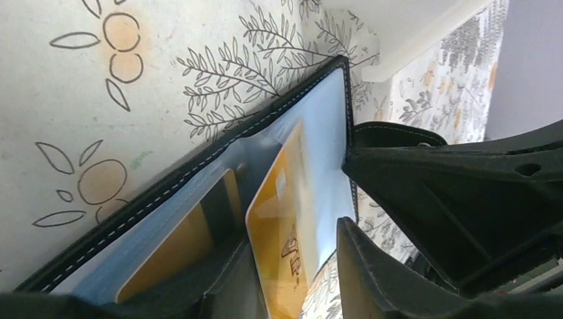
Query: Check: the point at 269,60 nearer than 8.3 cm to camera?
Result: Nope
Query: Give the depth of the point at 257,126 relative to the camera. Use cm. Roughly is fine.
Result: Approximately 14 cm
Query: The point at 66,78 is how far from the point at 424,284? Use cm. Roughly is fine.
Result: Approximately 9 cm
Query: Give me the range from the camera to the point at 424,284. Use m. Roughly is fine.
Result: Approximately 0.08 m
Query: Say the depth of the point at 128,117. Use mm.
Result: Approximately 102 mm
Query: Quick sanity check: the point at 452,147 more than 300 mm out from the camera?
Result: Nope
